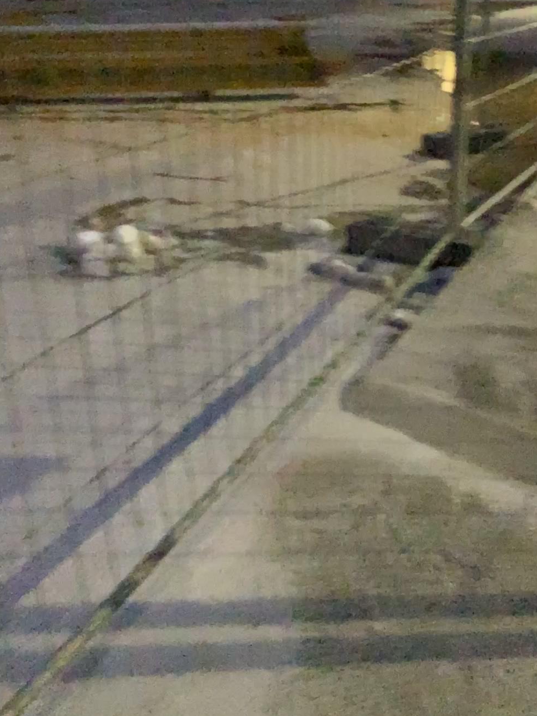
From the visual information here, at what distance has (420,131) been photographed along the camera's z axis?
3.52 metres

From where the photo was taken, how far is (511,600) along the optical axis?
6.75 feet

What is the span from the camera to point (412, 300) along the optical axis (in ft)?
11.9

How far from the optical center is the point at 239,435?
278 centimetres

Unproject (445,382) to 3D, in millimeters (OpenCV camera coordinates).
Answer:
(607, 83, 2997)

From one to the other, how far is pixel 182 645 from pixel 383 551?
1.87 ft

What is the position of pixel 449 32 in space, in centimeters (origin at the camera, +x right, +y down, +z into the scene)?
(79, -142, 369)

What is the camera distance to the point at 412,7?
3185mm

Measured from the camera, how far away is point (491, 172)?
4.80 meters

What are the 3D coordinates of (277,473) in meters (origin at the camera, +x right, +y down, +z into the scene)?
(0.02, 0.33, 2.58)

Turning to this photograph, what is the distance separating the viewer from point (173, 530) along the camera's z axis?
2.33 m

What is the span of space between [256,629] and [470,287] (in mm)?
2130

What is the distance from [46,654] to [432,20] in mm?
2733

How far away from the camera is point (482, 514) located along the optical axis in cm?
235

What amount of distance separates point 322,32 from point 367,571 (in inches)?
59.0

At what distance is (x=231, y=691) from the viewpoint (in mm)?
1838
